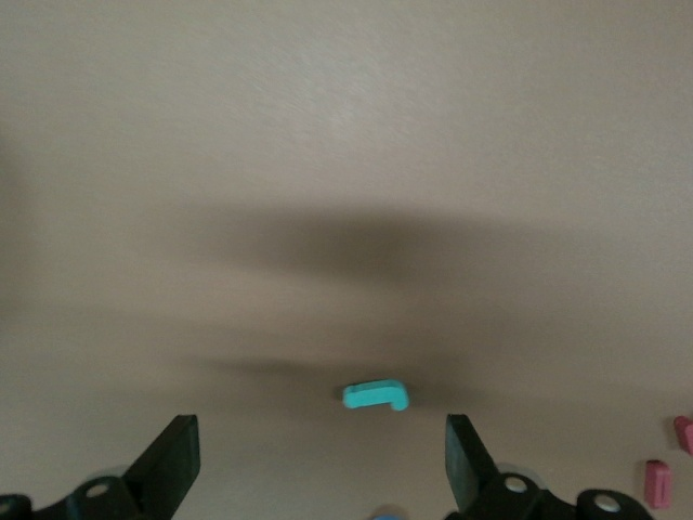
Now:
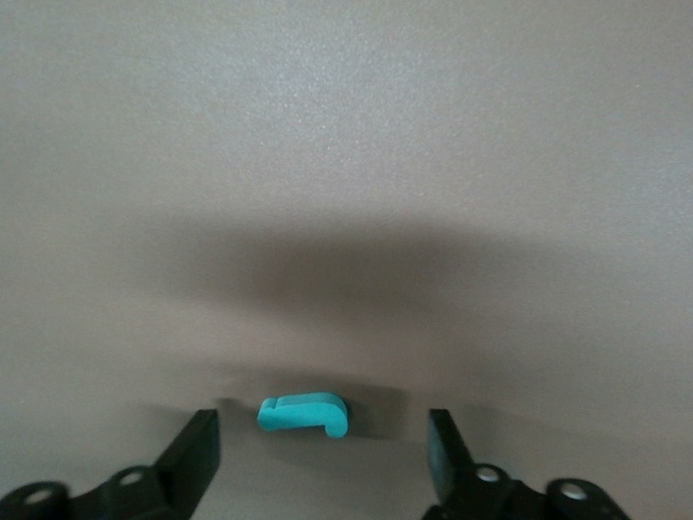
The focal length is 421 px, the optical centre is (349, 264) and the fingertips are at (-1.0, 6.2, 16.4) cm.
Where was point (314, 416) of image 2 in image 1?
[383, 396]
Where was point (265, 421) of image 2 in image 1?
[349, 402]
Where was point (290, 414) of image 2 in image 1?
[366, 396]
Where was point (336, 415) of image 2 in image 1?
[398, 394]
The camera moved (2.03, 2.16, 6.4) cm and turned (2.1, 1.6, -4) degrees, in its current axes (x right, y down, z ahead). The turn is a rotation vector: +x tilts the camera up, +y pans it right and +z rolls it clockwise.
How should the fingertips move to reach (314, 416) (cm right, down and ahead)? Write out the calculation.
Same point in image 1: (383, 396)
Lens distortion: small
With the camera's turn undone = (383, 396) rotated by (-2.1, -1.6, 4) degrees = (362, 415)
Parallax in x = 362 - 314 = 48 px
Pixels from centre = 362 - 349 = 13 px
Depth = (focal length * move right - pixels from centre * move ahead) / parallax = (421 * 2.03 - 13 * 6.4) / 48 = (854.63 - 83.2) / 48 = 771.43 / 48 = 16.1 cm
Right of the camera = (x - centre x) * depth / focal length = (314 - 349) * 16.1 / 421 = -1.3 cm
Down from the camera = (y - centre y) * depth / focal length = (416 - 264) * 16.1 / 421 = 5.8 cm
Offset = (right, down, depth) - fingertips = (-1.3, 5.8, 16.1) - (-1.0, 6.2, 16.4) = (-0.3, -0.4, -0.3) cm
Would the fingertips close on that exact spot? yes
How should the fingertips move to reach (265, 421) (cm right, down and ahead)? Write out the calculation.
Same point in image 1: (349, 402)
Lens distortion: small
With the camera's turn undone = (349, 402) rotated by (-2.1, -1.6, 4) degrees = (327, 419)
Parallax in x = 327 - 265 = 62 px
Pixels from centre = 327 - 349 = -22 px
Depth = (focal length * move right - pixels from centre * move ahead) / parallax = (421 * 2.03 - (-22) * 6.4) / 62 = (854.63 - (-140.8)) / 62 = 995.43 / 62 = 16.1 cm
Right of the camera = (x - centre x) * depth / focal length = (265 - 349) * 16.1 / 421 = -3.2 cm
Down from the camera = (y - centre y) * depth / focal length = (421 - 264) * 16.1 / 421 = 6.0 cm
Offset = (right, down, depth) - fingertips = (-3.2, 6.0, 16.1) - (-1.0, 6.2, 16.4) = (-2.2, -0.2, -0.3) cm
Would the fingertips close on that exact spot? maybe
